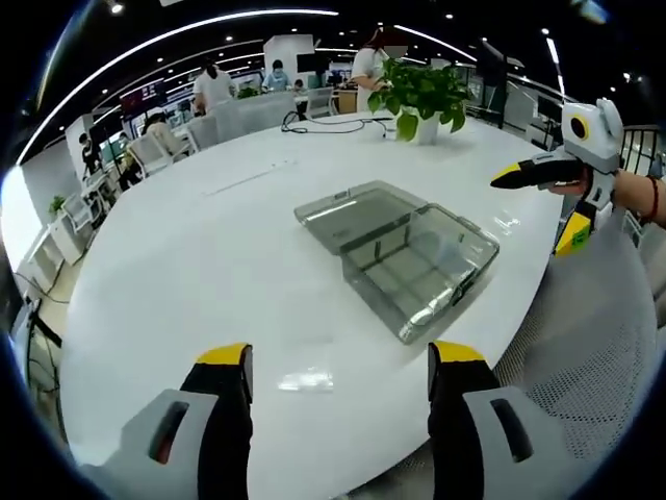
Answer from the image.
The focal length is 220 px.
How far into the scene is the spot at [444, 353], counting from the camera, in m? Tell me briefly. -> The spot at [444, 353] is at a depth of 0.087 metres.
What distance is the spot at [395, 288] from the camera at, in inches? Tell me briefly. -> The spot at [395, 288] lies at roughly 9.5 inches from the camera.
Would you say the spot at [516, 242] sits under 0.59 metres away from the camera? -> Yes.
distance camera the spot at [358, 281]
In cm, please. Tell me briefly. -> Along the camera's viewing axis, the spot at [358, 281] is 22.0 centimetres out.
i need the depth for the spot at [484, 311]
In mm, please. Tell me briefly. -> The camera is separated from the spot at [484, 311] by 206 millimetres.
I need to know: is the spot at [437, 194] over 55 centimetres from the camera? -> No.
